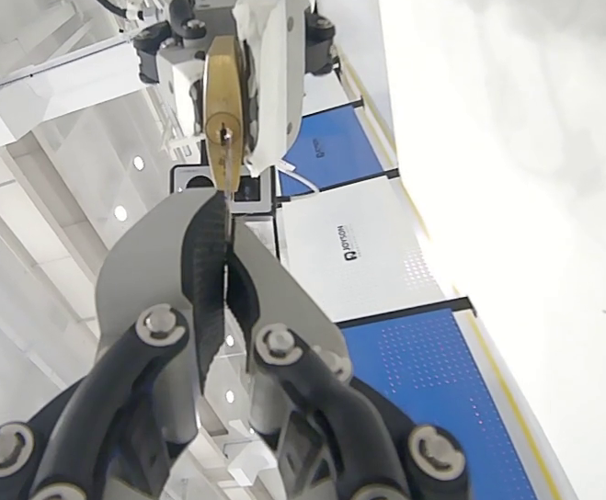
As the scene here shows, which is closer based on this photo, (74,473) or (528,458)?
(74,473)

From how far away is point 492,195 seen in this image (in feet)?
1.440

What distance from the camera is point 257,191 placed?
0.266m

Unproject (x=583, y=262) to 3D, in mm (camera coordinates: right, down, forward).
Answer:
(184, 8, 315)

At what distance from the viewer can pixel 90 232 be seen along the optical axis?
13.933 feet

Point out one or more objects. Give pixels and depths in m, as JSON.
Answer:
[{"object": "keyhole", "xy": [222, 133], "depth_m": 0.137}]

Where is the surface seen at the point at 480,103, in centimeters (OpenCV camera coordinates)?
(15.8, -13.1, 41.1)

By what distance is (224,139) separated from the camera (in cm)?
13.8

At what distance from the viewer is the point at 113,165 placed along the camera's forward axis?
15.199 feet

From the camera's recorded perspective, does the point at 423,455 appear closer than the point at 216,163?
Yes

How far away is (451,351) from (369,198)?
1.424 metres

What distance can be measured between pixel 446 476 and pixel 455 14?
43.2cm

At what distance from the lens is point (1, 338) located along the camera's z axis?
3095 mm

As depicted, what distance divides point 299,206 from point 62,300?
7.926ft

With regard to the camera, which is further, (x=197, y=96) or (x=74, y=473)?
(x=197, y=96)

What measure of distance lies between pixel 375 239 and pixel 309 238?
477mm

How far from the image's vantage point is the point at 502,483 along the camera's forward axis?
2039mm

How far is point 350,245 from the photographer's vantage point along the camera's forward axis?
3208 mm
